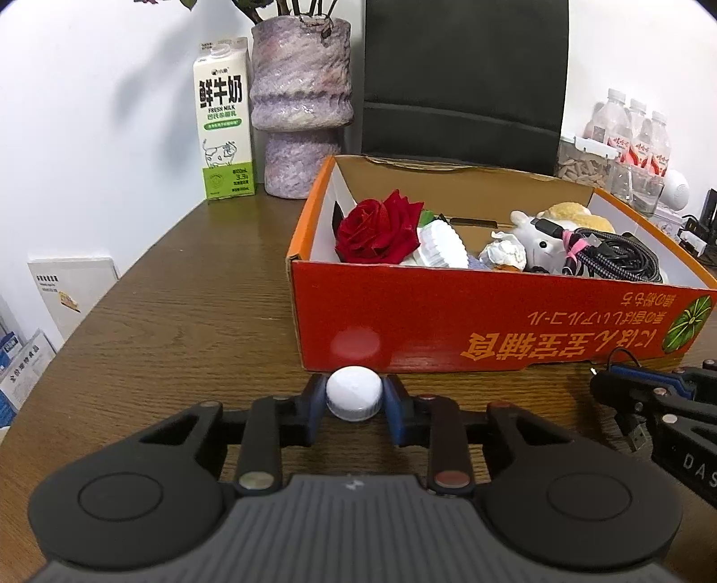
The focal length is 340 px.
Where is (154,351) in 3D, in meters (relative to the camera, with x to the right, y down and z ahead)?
(-0.134, 0.034, 0.193)

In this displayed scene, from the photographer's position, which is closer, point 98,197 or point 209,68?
point 209,68

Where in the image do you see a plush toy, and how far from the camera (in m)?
(545, 240), 0.238 m

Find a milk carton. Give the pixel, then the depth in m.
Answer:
(223, 121), 0.369 m

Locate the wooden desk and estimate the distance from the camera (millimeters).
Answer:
[179, 292], 249 millimeters

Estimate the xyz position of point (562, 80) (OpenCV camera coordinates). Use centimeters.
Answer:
(25.2, -26.8, 28.3)

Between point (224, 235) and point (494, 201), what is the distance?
29.8 centimetres

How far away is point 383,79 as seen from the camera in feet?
1.066

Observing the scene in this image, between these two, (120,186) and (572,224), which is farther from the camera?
(120,186)

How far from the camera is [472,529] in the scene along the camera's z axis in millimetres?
44

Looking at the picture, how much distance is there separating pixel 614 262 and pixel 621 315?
0.059 meters

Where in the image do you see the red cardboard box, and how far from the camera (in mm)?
[448,314], 153 mm

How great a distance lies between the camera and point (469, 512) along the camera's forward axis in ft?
0.160

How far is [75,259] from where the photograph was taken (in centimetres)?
61.9

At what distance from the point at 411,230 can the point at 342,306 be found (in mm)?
67

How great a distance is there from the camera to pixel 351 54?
1.166 feet

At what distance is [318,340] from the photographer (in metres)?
0.166

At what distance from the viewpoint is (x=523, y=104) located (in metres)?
0.319

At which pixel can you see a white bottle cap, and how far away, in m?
(354, 402), 0.149 m

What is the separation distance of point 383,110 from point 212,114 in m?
0.221

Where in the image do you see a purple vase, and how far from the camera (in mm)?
[300, 103], 332 mm

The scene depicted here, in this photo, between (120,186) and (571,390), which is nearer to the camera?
(571,390)

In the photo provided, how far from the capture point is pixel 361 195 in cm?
34.4
